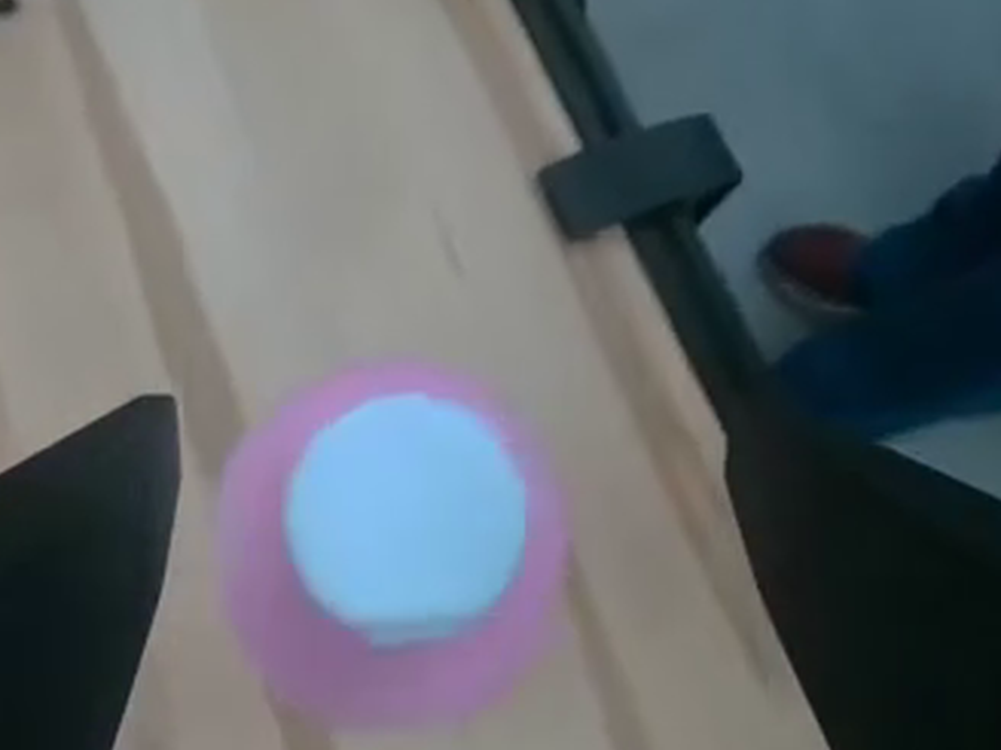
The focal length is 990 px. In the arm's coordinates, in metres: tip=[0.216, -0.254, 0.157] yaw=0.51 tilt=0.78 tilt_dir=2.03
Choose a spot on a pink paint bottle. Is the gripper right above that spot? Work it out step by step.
Pink paint bottle: pixel (401, 522)
Spot straight below the gripper: (471, 436)
Error right in the image ≈ -0.008 m
Error up in the image ≈ -0.009 m
Image right, in the arm's axes = (cos(yaw), sin(yaw)) = (cos(0.51), sin(0.51)) = (0.873, 0.488)
Image up, in the arm's axes = (-sin(yaw), cos(yaw)) = (-0.488, 0.873)
Move = error right × image right + error up × image up = -0.008 × (0.873, 0.488) + (-0.009) × (-0.488, 0.873) = (-0.003, -0.012) m
New position = tip + move = (0.216, -0.254) + (-0.003, -0.012) = (0.213, -0.266) m
Distance to move = √((-0.003)² + (-0.012)²) = 0.012 m
Lined up (within 0.02 m)? 0.012 < 0.02, so yes
